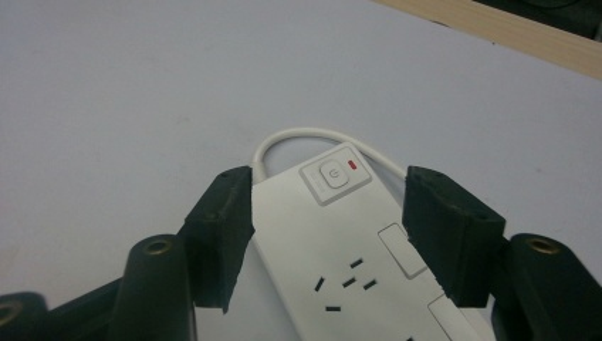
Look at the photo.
Seen from the camera, the power strip at (355, 262) lies at a depth of 16.7 centimeters.
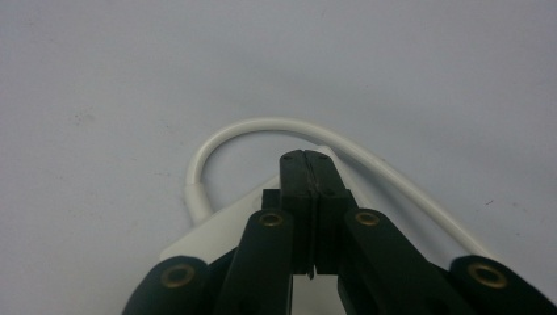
Seen from the camera, pixel (55, 26) lies at a depth of 17.2 centimeters.
